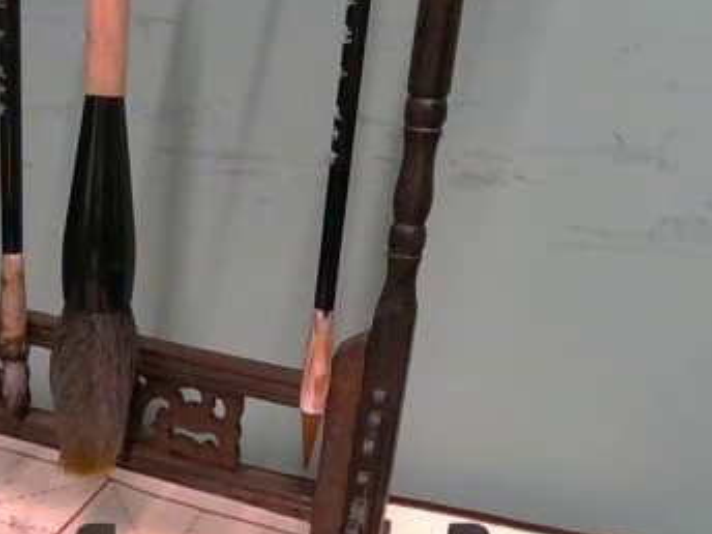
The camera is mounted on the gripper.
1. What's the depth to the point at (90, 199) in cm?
26.2cm
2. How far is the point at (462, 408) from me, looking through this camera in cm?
40.1cm
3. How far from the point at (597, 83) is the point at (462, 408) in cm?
15.9cm
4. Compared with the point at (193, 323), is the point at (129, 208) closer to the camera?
yep
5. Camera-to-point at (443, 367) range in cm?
39.7cm
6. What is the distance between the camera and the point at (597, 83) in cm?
35.1cm
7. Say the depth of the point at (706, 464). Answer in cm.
38.7cm
